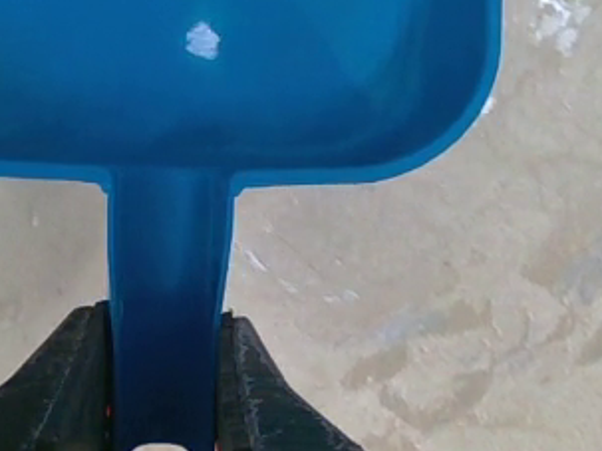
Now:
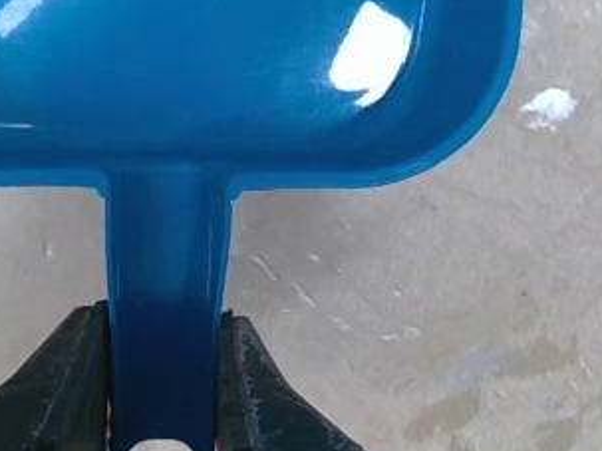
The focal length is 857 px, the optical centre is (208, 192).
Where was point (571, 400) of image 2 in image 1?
[484, 355]
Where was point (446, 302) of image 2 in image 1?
[379, 270]
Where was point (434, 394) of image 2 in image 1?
[367, 348]
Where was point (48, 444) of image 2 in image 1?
on the gripper
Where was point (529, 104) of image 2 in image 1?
hidden
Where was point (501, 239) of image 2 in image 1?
[428, 216]
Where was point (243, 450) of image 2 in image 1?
on the gripper
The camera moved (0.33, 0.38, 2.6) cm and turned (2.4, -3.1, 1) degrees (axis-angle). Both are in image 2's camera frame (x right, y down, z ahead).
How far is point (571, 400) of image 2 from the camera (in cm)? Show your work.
In image 1: (484, 355)
Lens distortion: small
Corrected for the turn = (484, 355) rotated by (-2.4, 3.1, -1) degrees = (542, 391)
Shift in x = 542 − 571 = -29 px
Pixels from centre = 542 − 208 = 334 px
Depth = (focal length × move right − pixels from centre × move ahead) / shift = (857 × 0.33 − 334 × 2.6) / (-29) = (282.81 − 868.4) / (-29) = -585.59 / (-29) = 20.2 cm
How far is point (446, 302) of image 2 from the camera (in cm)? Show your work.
In image 1: (379, 270)
Lens distortion: small
Corrected for the turn = (379, 270) rotated by (-2.4, 3.1, -1) degrees = (430, 304)
Shift in x = 430 − 446 = -16 px
Pixels from centre = 430 − 208 = 222 px
Depth = (focal length × move right − pixels from centre × move ahead) / shift = (857 × 0.33 − 222 × 2.6) / (-16) = (282.81 − 577.2) / (-16) = -294.39 / (-16) = 18.4 cm
